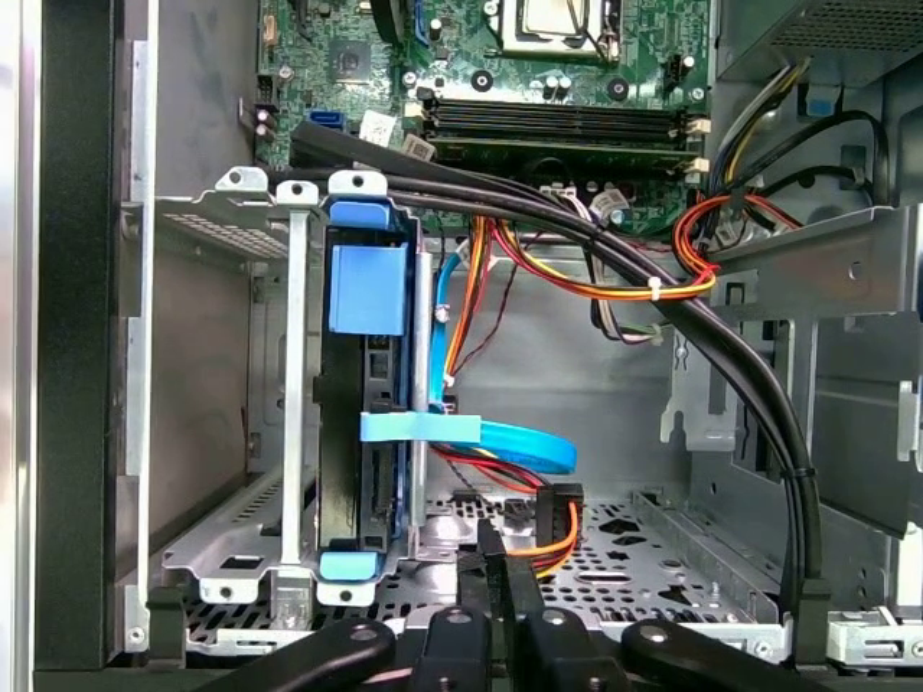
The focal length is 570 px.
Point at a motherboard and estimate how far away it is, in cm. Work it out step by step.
Position in the image: (537, 92)
Edge pixels: (261, 118), (705, 118)
Apparent span = 705 - 261 = 444 px
True span ≈ 23.1 cm
Distance = focal length * true span / apparent span = 570 * 23.1 / 444 = 29.7 cm
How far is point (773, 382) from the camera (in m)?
0.205
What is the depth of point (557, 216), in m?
0.247
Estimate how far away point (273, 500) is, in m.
0.244
